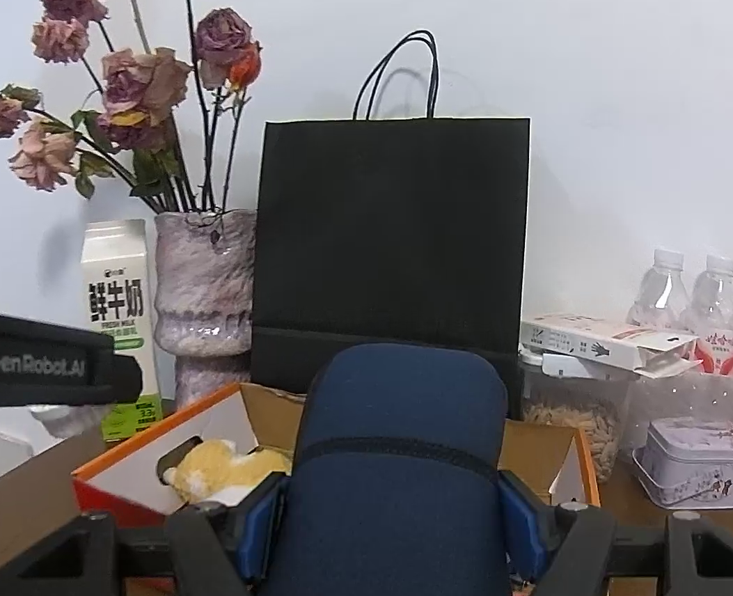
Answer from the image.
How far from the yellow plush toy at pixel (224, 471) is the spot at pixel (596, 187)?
Looks like 445 mm.
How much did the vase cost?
The photo can't show that.
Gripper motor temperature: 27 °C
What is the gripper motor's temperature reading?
It reads 27 °C.
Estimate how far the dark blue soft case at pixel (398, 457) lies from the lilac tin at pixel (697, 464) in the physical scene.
I'd say 384 mm.
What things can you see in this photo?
There are dried flowers in a vase, a milk carton, a black paper bag, a dark blue soft case, a yellow fluffy item in an open box, a tin, a clear container and plastic bottles.
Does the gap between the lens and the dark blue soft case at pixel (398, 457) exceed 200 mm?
No.
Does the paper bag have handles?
Yes, it has thin handles at the top.
